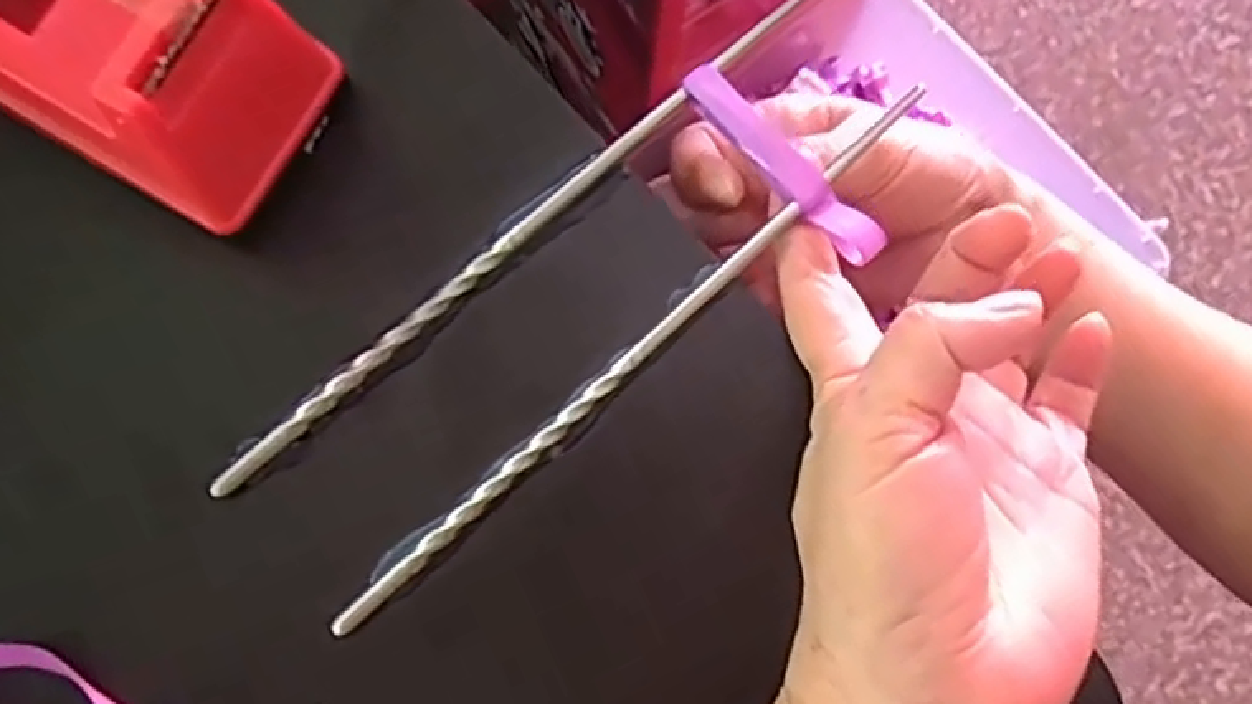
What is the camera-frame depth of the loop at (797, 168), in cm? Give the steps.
Opposite edges: (689, 73), (875, 256)
True size across the view ≈ 7.5 cm
Size in the image = √((875 - 689)² + (256 - 73)²) = 261 px
Focal length ≈ 980 px
Depth = focal length × true size / size in the image = 980 × 7.5 / 261 = 28.2 cm
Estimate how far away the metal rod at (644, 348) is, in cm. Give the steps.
Opposite edges: (332, 634), (923, 95)
True size across the view ≈ 22.2 cm
Size in the image = √((923 - 332)² + (634 - 95)²) = 800 px
Depth = focal length × true size / size in the image = 980 × 22.2 / 800 = 27.2 cm
